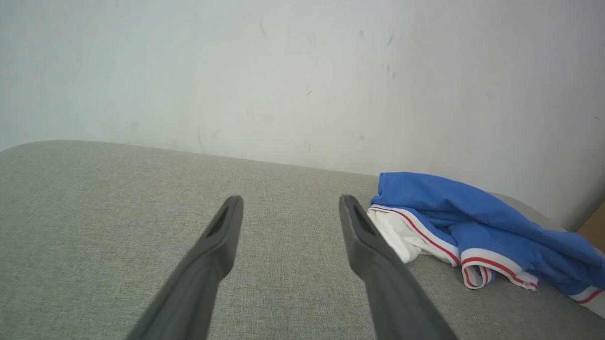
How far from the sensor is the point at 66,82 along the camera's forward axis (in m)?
0.493

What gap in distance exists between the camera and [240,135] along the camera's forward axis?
0.593m

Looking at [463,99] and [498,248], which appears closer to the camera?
[498,248]

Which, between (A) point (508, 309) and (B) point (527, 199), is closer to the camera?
(A) point (508, 309)

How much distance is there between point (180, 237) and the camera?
25.3 centimetres

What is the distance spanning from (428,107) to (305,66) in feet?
1.046

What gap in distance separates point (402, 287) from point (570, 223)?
130.1 cm

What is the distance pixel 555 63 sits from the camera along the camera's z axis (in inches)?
23.15

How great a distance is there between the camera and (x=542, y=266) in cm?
27.7

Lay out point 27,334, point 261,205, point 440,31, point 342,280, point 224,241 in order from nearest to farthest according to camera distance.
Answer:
point 224,241 < point 27,334 < point 342,280 < point 261,205 < point 440,31

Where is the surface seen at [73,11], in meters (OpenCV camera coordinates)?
(-0.432, -0.300, 0.435)

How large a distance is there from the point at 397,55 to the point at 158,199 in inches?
21.14

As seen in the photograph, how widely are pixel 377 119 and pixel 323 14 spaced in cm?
26.2

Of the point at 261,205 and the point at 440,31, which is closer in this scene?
the point at 261,205

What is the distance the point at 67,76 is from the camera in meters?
0.487

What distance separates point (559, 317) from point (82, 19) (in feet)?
2.825

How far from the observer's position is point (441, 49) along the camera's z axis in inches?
21.43

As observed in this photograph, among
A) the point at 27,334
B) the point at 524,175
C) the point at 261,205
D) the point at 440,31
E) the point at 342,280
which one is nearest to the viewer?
the point at 27,334

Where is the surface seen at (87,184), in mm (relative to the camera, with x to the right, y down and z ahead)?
(-272, 18, 305)

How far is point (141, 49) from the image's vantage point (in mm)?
483

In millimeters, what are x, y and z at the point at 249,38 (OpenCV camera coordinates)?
(-107, -266, 496)

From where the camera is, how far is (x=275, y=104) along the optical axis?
0.565m

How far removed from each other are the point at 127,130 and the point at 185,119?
0.136m
